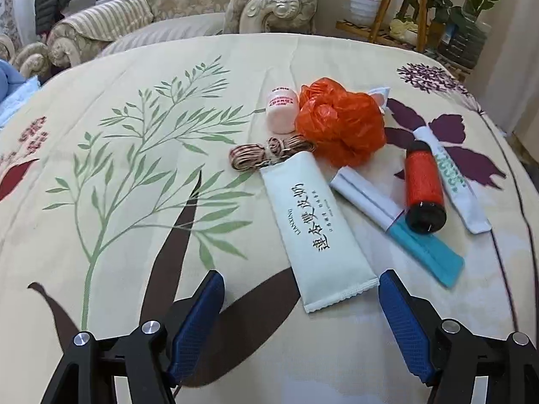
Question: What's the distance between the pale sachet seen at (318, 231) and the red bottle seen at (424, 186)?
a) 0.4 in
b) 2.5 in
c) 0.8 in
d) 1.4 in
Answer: b

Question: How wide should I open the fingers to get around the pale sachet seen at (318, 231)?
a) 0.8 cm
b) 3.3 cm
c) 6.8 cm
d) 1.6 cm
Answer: b

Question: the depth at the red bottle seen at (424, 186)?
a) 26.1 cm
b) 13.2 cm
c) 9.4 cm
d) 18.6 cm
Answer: b

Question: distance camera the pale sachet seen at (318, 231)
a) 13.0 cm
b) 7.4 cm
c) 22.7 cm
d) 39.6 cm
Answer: a

